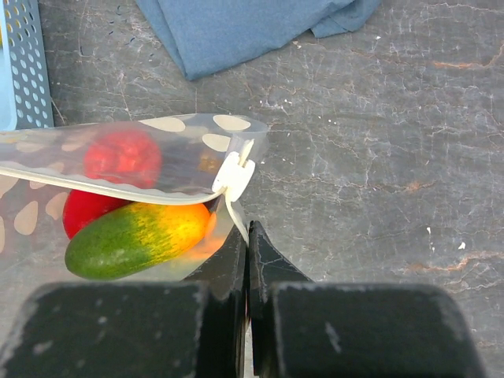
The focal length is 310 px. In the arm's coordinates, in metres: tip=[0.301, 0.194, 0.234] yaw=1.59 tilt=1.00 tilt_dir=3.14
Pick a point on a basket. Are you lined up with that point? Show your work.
Basket: at (25, 96)
Going straight down, the gripper lands at: (241, 223)
Offset right in the picture ≈ -0.217 m
Offset up in the picture ≈ 0.125 m
Picture right, in the arm's axes = (cos(yaw), sin(yaw)) = (cos(1.59), sin(1.59)) = (-0.019, 1.000)
Picture up, in the arm's axes = (-sin(yaw), cos(yaw)) = (-1.000, -0.019)
Move = offset right × picture right + offset up × picture up = -0.217 × (-0.019, 1.000) + 0.125 × (-1.000, -0.019) = (-0.121, -0.219) m
New position = tip + move = (0.301, 0.194) + (-0.121, -0.219) = (0.180, -0.025) m
Distance to move = √((-0.121)² + (-0.219)²) = 0.250 m
Lined up (within 0.02 m)? 0.250 ≥ 0.02, so no
